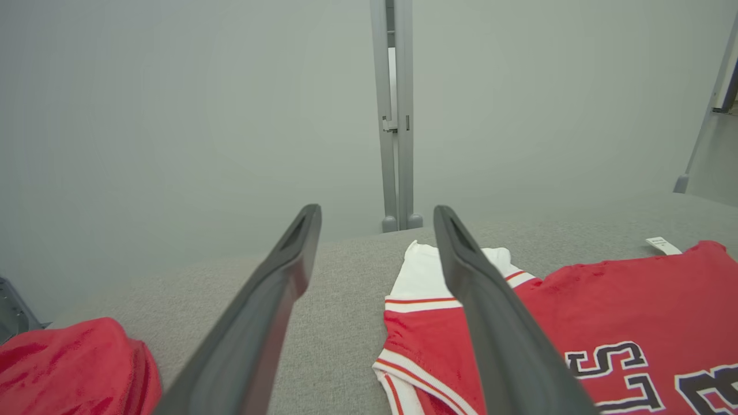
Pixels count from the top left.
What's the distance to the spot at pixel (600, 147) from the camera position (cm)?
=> 79.5 cm.
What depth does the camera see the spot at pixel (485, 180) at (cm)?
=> 77.1 cm.
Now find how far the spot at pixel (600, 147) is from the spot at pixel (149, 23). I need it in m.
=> 1.134 m.
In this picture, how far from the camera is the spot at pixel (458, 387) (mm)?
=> 209 mm.
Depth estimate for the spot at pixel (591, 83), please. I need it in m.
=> 0.711 m.
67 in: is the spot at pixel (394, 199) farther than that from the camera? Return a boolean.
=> False
